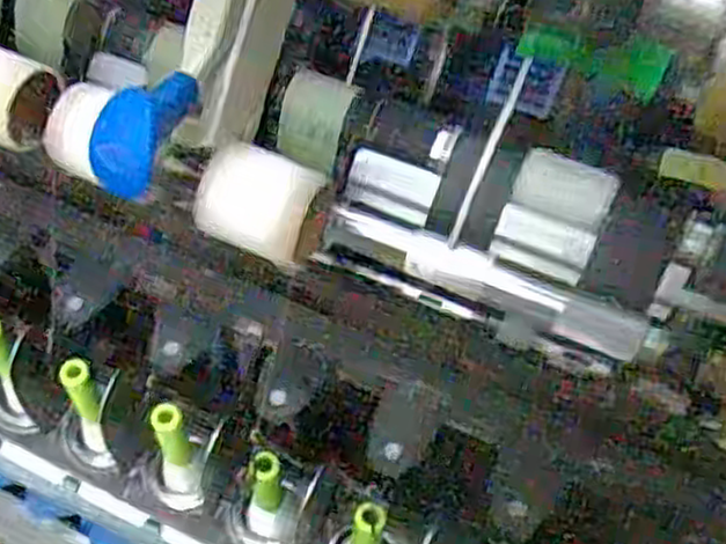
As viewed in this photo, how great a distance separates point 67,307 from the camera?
0.518 m

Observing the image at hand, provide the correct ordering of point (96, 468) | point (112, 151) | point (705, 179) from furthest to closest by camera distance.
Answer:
point (96, 468) → point (705, 179) → point (112, 151)

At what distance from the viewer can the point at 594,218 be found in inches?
14.71

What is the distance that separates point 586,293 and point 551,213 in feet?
0.123

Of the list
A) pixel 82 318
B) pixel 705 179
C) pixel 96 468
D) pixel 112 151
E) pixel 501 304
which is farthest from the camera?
pixel 96 468

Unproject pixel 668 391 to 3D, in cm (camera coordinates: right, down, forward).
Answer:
(12.7, 5.0, 38.1)

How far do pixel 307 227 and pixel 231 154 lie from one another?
0.043 m

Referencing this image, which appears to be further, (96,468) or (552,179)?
(96,468)

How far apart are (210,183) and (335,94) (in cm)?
6.5

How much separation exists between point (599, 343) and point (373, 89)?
14.5cm

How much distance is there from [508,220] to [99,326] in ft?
0.874

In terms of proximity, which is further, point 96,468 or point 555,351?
point 96,468

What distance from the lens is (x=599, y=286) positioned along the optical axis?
0.378 metres

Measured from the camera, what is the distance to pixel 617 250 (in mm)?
373

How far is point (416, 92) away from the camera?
0.381m

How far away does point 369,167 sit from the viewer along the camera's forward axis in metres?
0.394

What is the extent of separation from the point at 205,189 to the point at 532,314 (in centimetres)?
15.5

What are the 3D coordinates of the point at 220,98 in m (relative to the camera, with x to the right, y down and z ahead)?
(-0.055, -0.067, 0.340)

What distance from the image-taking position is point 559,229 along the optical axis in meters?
0.379

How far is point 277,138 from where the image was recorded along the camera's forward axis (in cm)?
38.3

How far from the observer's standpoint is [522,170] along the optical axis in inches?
14.89

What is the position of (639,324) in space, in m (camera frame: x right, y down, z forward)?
(0.114, 0.022, 0.378)
